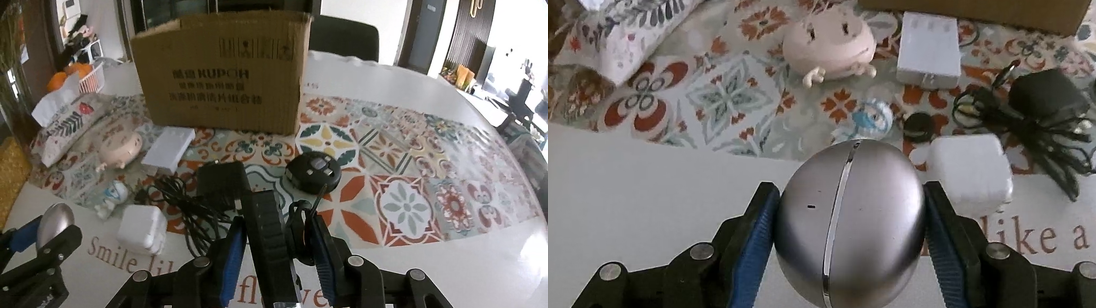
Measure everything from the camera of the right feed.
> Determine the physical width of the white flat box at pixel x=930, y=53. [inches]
I'd put it at 2.0 inches.
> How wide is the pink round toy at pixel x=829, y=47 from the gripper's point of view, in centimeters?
That'd be about 6.9 centimeters.
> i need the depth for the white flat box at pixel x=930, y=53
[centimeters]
Approximately 24.7 centimeters.
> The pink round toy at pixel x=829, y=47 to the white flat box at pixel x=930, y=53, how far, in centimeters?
The distance is about 8.0 centimeters.
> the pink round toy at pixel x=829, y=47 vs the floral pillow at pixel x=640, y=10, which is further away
My answer is the floral pillow.
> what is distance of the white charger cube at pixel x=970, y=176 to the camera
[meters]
Its depth is about 0.166 meters.
